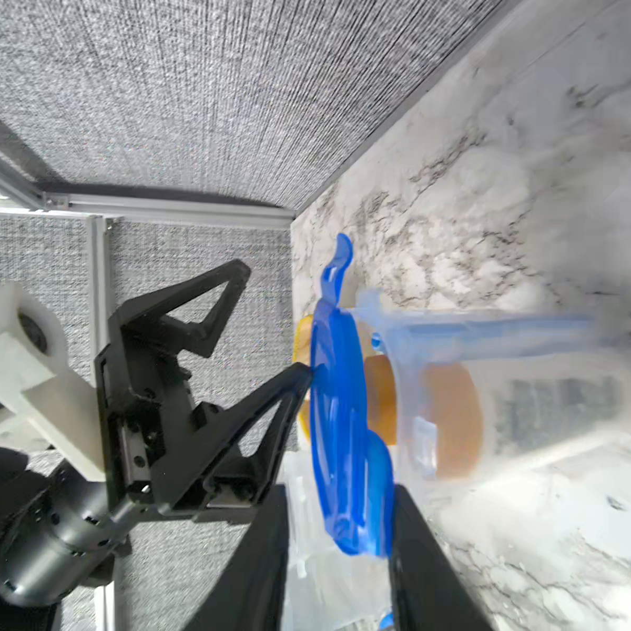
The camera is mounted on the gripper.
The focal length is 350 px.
Operator: Please report the distance between the fingertips and the blue lid located at (352, 463). Round it. Spell it out.
Robot: One centimetre.
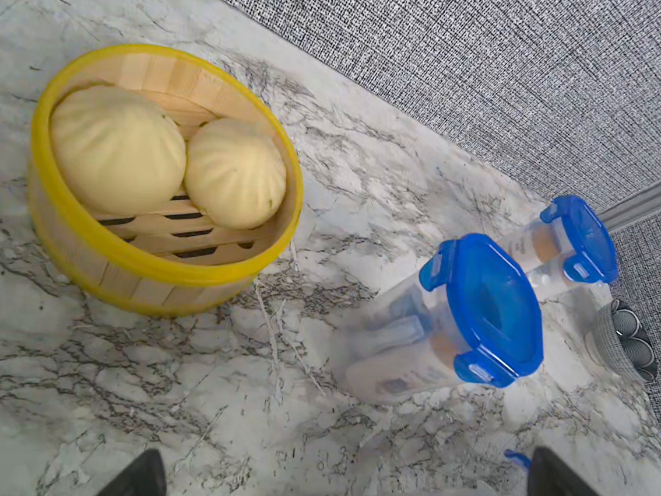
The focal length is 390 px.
Operator: Please report the distance between the fingertips and the blue clip lid located at (491, 295). Round it. Spell it out.
Robot: Seventeen centimetres.
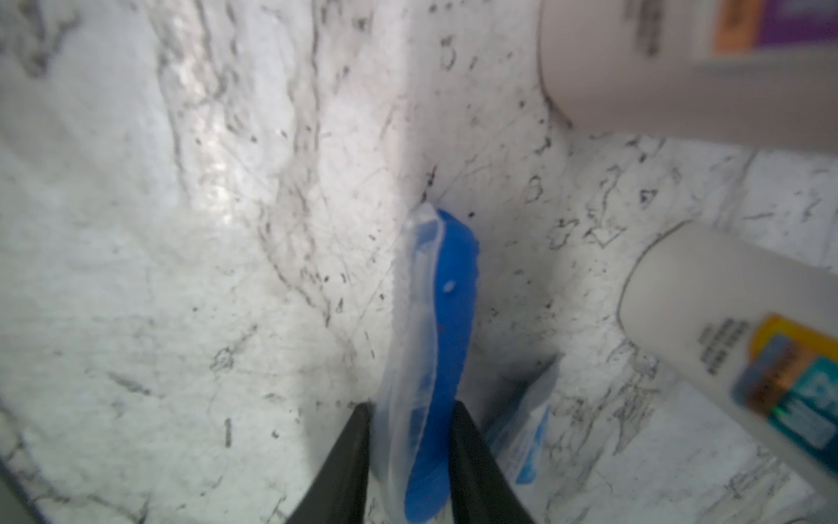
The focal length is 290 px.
Operator: Please report the distance between the fingertips and the white bottle located at (731, 311). Round it. Spell it out.
Robot: Nine centimetres.
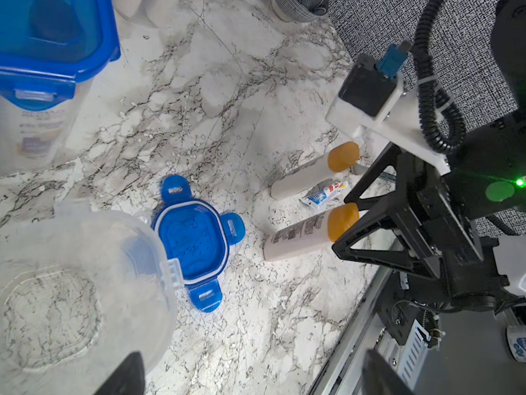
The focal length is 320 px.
Operator: Please report the distance between the fingertips and the white bottle located at (337, 161). Round it. Spell it out.
Robot: Twenty-six centimetres.
